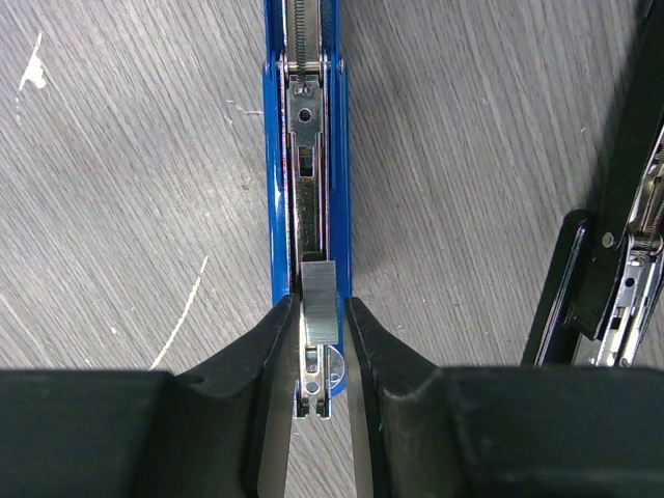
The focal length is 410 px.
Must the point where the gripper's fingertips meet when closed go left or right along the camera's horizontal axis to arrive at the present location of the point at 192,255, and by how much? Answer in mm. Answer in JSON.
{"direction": "left", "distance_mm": 57}

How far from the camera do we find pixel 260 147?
16.5cm

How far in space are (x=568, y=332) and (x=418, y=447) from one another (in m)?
0.161

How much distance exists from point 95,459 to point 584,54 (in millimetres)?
192

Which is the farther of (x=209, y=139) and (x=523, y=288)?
(x=523, y=288)

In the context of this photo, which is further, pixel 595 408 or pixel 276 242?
pixel 276 242

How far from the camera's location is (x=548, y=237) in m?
0.178

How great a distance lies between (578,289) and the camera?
0.565ft

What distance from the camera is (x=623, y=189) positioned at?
0.152m

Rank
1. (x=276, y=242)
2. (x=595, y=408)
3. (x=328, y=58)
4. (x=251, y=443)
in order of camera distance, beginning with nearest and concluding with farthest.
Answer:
(x=595, y=408) < (x=251, y=443) < (x=328, y=58) < (x=276, y=242)

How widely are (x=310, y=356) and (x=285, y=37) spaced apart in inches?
4.40

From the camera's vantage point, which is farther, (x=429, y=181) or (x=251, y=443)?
(x=429, y=181)

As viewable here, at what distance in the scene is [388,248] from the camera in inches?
7.06

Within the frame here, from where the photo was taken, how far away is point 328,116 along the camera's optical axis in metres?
0.136

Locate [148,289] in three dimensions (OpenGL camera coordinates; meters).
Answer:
(-0.081, -0.017, -0.185)

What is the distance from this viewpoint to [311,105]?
135 millimetres

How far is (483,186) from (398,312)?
0.067m

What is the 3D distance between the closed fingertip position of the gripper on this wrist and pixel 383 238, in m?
0.046

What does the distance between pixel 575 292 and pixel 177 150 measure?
0.581ft

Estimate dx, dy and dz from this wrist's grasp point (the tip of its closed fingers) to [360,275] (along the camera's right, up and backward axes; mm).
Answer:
(17, 8, -34)

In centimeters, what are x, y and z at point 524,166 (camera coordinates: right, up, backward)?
(8.2, 3.6, -16.8)

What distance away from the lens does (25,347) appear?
0.194m

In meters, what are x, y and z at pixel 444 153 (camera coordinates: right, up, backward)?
(0.048, 0.041, -0.166)

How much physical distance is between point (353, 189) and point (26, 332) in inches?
6.63

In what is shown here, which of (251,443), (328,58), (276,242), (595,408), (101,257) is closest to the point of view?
(595,408)

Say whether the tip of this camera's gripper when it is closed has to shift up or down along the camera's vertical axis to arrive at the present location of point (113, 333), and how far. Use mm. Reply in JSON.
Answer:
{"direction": "down", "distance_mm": 20}

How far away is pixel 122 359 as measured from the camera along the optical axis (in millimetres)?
197
